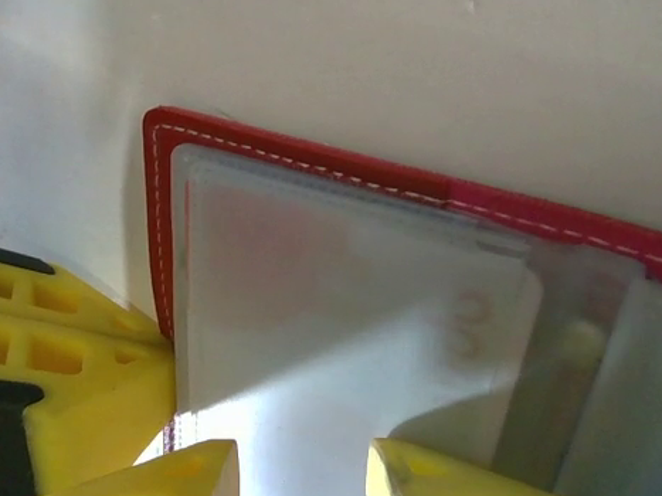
Let me check the distance from the point at (241, 57) to the point at (462, 346). Measure in millimeters. Reply in plain English. Answer: Measured in 3D, the distance from the point at (241, 57) to the point at (462, 346) is 57 mm.
How far off is the point at (50, 128) from whoever took this picture (millimeters)? Reply in plain English. Answer: The camera's distance to the point at (50, 128) comes out to 126 mm.
From the point at (255, 423), how far is the point at (50, 128) (millimeters)? Reply in plain English. Answer: Measured point to point, the point at (255, 423) and the point at (50, 128) are 82 mm apart.
